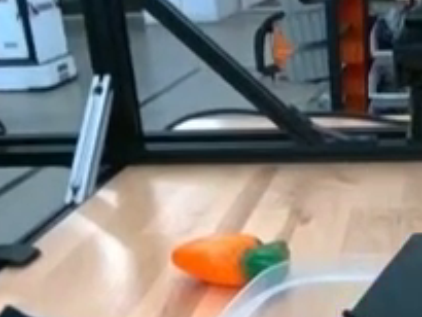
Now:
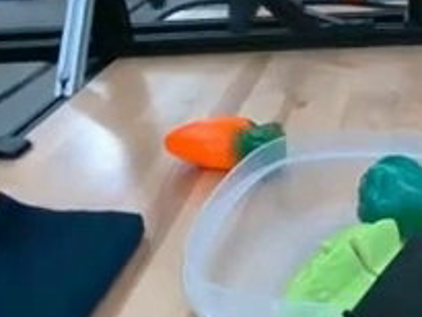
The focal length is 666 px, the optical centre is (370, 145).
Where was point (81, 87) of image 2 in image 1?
[91, 195]
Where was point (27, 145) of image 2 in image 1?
[36, 253]
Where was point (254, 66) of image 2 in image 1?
[260, 179]
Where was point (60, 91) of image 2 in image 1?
[71, 198]
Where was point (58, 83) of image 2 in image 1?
[69, 190]
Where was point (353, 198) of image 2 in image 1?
out of view
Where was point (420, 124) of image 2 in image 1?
hidden
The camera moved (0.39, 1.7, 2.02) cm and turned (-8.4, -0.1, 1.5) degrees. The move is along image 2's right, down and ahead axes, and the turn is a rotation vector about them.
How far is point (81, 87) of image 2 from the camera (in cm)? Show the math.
Same point in image 1: (91, 195)
Lens distortion: small
With the camera's turn undone = (91, 195) rotated by (8.4, 0.1, -1.5) degrees = (93, 104)
Shift in y = 104 - 87 = 17 px
Pixels from centre = 104 - 145 = -41 px
Depth = (focal length * move down - pixels from centre * move ahead) / shift = (666 * 1.7 - (-41) * 2.02) / 17 = (1132.2 - (-82.82)) / 17 = 1215.02 / 17 = 71.5 cm
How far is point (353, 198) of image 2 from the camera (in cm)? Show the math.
Same point in image 1: out of view, so can't triangulate
Estimated depth ≈ 43.8 cm
